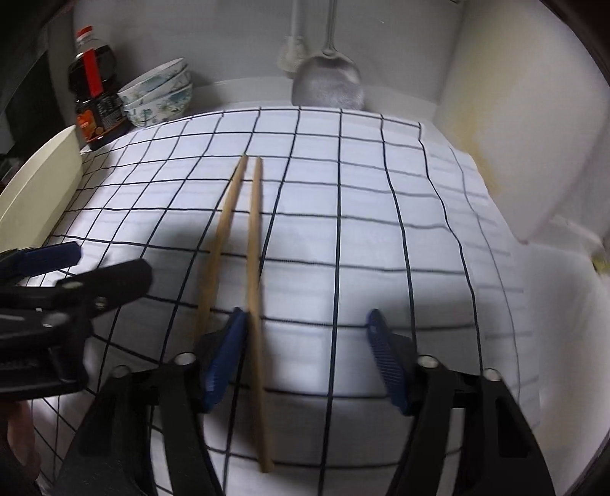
* **distance camera to the surface at (252, 400) (millimetres):** 100
* **sensor-to-surface at (197, 89) distance (millimetres):** 292
* **estimated 3D distance, the surface at (197, 89) to the surface at (388, 376) (millimetres):** 457
* **the surface at (322, 348) camera range (millimetres):** 117
* **farther from viewpoint the surface at (129, 320) vs the surface at (388, 376):** surface at (129, 320)
* **the surface at (371, 196) depth estimate (millimetres):** 181
* **the surface at (468, 140) distance from viewpoint (millimetres):** 232
* **the surface at (371, 196) ↔ the surface at (252, 400) distance (millimetres):** 167
